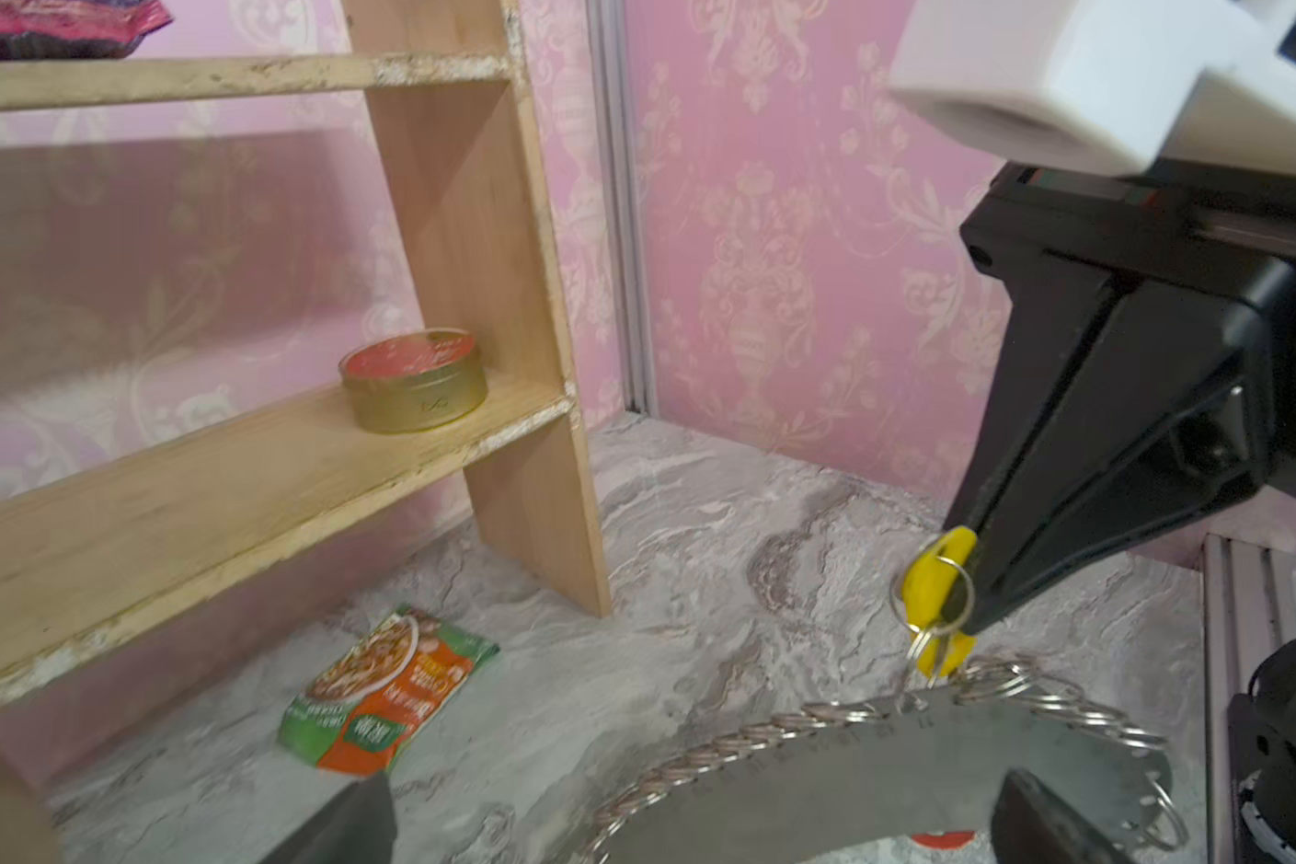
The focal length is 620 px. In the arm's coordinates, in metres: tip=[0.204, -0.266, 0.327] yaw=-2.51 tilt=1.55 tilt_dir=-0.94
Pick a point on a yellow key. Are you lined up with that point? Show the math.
Yellow key: pixel (932, 580)
Where the gripper would land if lowered vertically: below the image
Error right in the image ≈ 0.057 m
Error up in the image ≈ 0.054 m
Image right, in the arm's axes = (cos(yaw), sin(yaw)) = (cos(-2.51), sin(-2.51)) = (-0.807, -0.590)
Image up, in the arm's axes = (-sin(yaw), cos(yaw)) = (0.590, -0.807)
Move = error right · image right + error up · image up = 0.057 · (-0.807, -0.590) + 0.054 · (0.590, -0.807) = (-0.014, -0.077) m
Target = tip + move = (0.204, -0.266) + (-0.014, -0.077) = (0.190, -0.343) m
Length of the move = √((-0.014)² + (-0.077)²) = 0.078 m
Lined up (within 0.02 m)? 0.078 ≥ 0.02, so no
